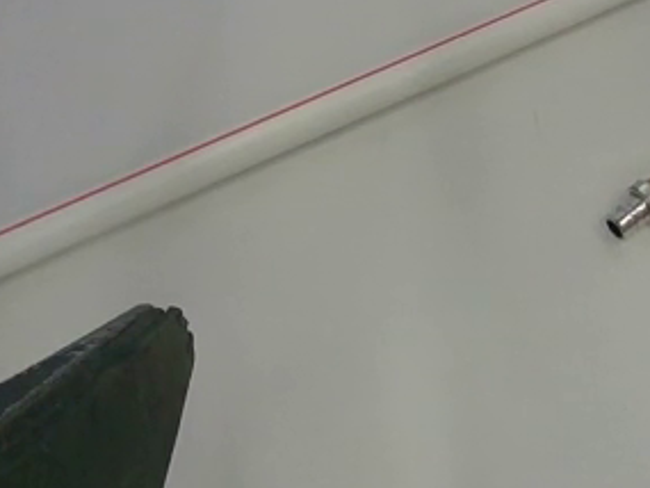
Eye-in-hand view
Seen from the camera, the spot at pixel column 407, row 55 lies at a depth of 52.0 cm.
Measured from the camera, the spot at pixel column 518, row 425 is 40.2 cm away.
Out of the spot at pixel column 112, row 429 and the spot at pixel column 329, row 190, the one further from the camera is the spot at pixel column 329, row 190.
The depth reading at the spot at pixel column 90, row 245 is 50.2 cm.
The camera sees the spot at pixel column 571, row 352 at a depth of 41.8 cm.
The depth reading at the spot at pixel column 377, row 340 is 43.9 cm.
